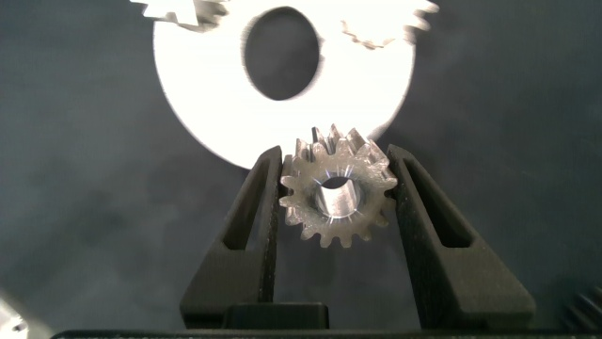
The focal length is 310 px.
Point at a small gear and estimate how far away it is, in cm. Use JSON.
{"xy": [318, 175], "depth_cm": 10.3}
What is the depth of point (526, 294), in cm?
6.4
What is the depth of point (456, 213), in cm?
8.5
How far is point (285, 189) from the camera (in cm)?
10.7
